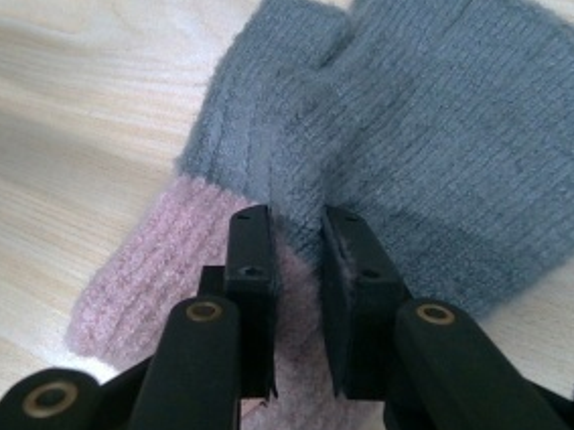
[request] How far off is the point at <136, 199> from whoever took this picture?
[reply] 6.2 inches
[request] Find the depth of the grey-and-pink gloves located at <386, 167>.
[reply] 4.0 inches
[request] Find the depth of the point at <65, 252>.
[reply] 6.3 inches
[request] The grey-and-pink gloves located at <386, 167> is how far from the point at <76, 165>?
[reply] 4.8 inches
